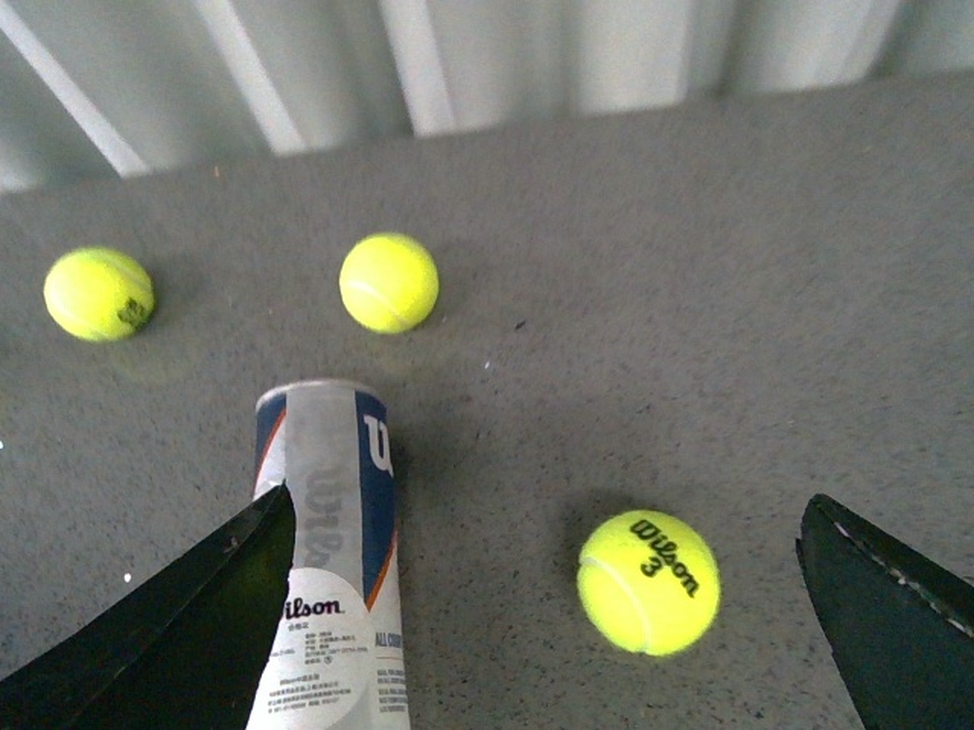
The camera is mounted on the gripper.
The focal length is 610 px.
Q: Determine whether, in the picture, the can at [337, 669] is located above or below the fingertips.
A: below
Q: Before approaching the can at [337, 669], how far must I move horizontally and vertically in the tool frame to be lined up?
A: left 7.4 cm / down 17.6 cm
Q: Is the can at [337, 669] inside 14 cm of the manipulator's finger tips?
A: no
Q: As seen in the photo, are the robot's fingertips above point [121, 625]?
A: yes
